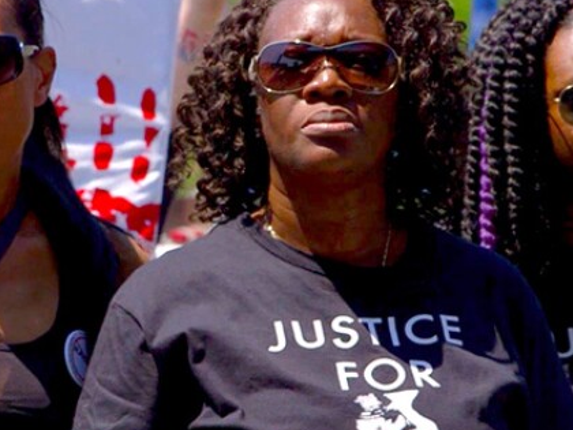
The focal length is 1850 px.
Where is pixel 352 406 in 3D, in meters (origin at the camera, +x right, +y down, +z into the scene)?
(0.09, 0.27, 2.60)

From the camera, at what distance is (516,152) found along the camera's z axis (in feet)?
11.6

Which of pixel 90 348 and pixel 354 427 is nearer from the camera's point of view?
pixel 354 427

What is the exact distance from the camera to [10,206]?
126 inches

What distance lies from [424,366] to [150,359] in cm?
40

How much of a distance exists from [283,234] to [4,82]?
558 millimetres

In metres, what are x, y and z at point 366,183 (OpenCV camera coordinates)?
(0.12, -0.05, 2.87)

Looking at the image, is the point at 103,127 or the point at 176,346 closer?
the point at 176,346

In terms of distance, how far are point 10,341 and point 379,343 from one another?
66cm

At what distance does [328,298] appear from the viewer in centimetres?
273

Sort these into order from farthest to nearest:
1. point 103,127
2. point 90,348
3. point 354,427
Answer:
point 103,127
point 90,348
point 354,427

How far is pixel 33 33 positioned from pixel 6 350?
0.56 metres

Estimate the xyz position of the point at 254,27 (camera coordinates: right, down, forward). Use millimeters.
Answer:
(-51, -297, 2948)

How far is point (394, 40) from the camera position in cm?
290

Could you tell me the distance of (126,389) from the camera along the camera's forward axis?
2.64m

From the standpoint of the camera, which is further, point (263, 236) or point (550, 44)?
point (550, 44)

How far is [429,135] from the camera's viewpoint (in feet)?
9.65

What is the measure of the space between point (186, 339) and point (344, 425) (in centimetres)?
26

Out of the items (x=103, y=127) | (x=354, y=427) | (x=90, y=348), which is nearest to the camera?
(x=354, y=427)

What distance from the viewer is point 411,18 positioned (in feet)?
9.56

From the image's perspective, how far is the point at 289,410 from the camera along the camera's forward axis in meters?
2.59

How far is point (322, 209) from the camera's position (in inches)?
111

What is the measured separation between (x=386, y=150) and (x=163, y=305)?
1.53 feet
